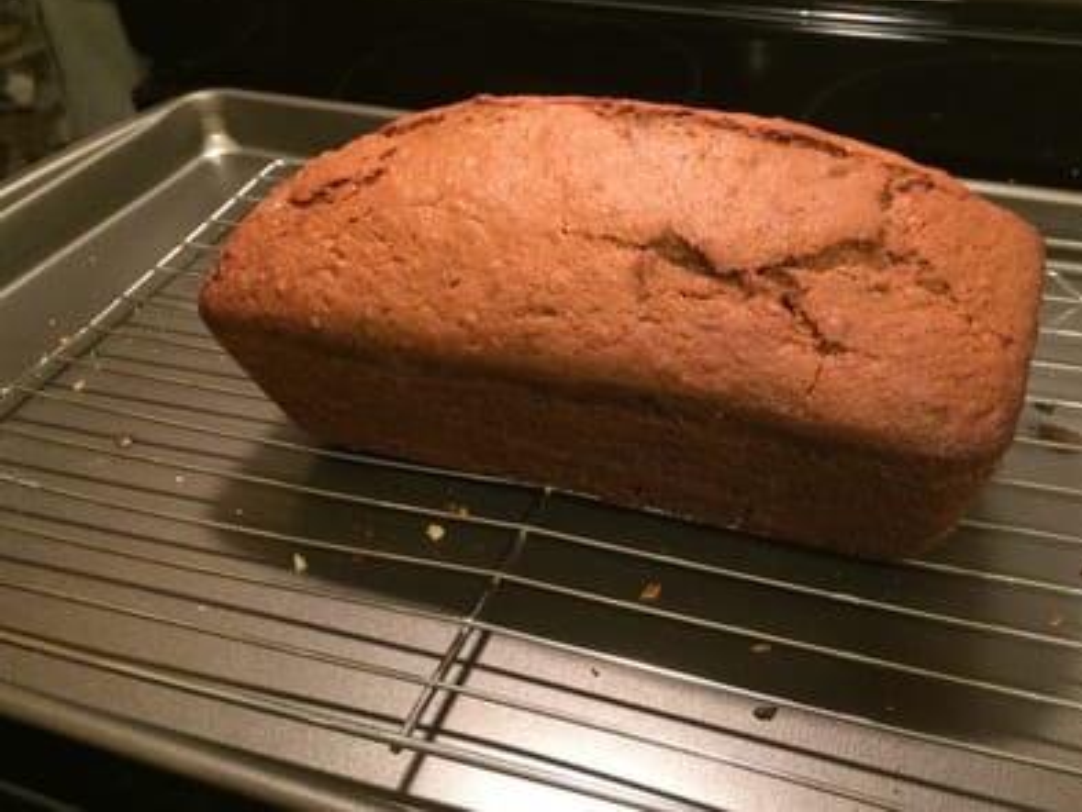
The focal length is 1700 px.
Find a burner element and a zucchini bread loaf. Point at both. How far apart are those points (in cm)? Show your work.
Burner element: at (1028, 125), depth: about 67.3 cm
Zucchini bread loaf: at (648, 312), depth: about 50.4 cm
Gap in the image plane: about 16.9 cm
Depth gap = 67.3 - 50.4 = 16.9 cm
Distance = sqrt(gap in the image plane^2 + depth gap^2) = sqrt(16.9^2 + 16.9^2) = 23.9 cm
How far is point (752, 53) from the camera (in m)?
0.714
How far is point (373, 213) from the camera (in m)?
0.533
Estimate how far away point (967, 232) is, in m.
0.522
